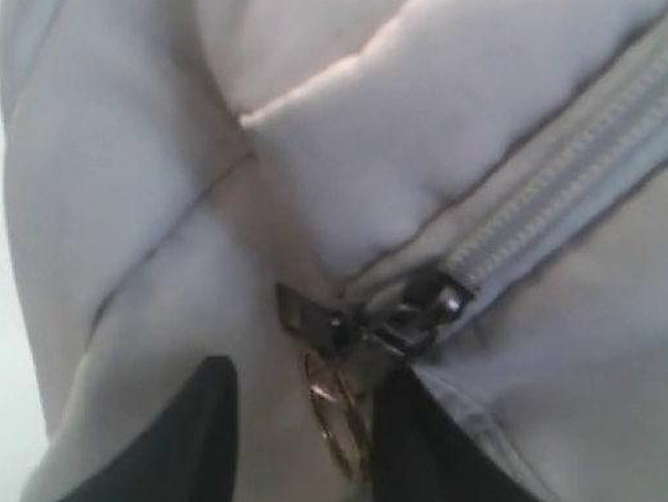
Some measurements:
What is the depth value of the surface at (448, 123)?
9.5 centimetres

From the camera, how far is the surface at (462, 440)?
9.1 centimetres

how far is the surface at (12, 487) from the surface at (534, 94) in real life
22.5 centimetres

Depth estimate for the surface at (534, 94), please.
9.2 centimetres

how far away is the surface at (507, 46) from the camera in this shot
9.1 centimetres

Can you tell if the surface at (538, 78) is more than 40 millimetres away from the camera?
yes

